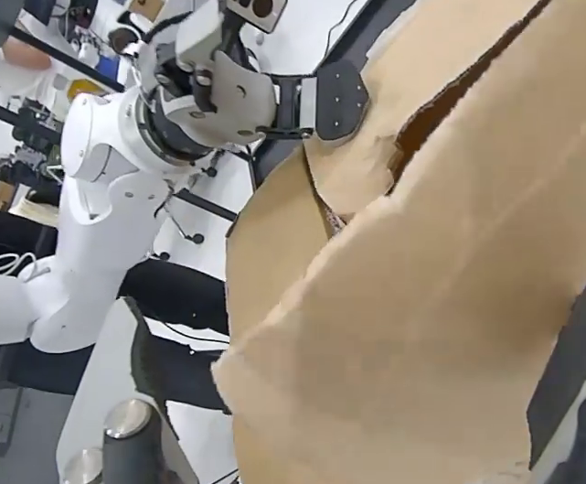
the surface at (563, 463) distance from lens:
6.1 centimetres.
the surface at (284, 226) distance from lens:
36.3 centimetres.
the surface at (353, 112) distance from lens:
31.3 centimetres.
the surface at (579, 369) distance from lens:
7.4 centimetres.
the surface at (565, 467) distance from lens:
6.1 centimetres.
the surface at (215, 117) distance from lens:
33.0 centimetres.
